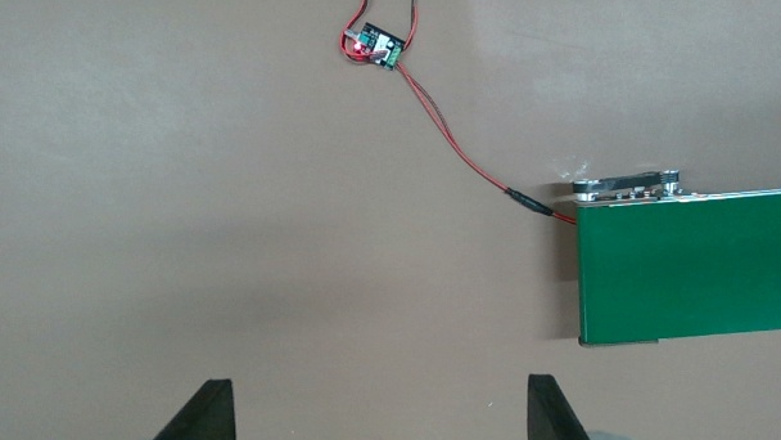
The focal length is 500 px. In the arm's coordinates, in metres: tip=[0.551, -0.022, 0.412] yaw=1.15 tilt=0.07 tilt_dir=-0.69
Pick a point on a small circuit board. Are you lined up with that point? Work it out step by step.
Small circuit board: pixel (379, 45)
Going straight down, the gripper lands at: (412, 198)
Offset right in the image ~ -0.034 m
Offset up in the image ~ 0.171 m
Image right, in the arm's axes = (cos(yaw), sin(yaw)) = (cos(1.15), sin(1.15)) = (0.408, 0.913)
Image up, in the arm's axes = (-sin(yaw), cos(yaw)) = (-0.913, 0.408)
Move = offset right * image right + offset up * image up = -0.034 * (0.408, 0.913) + 0.171 * (-0.913, 0.408) = (-0.170, 0.039) m
Goal = tip + move = (0.551, -0.022) + (-0.170, 0.039) = (0.381, 0.017) m
Length of the move = sqrt((-0.170)**2 + 0.039**2) = 0.174 m
Lined up (within 0.02 m)? 0.174 >= 0.02, so no
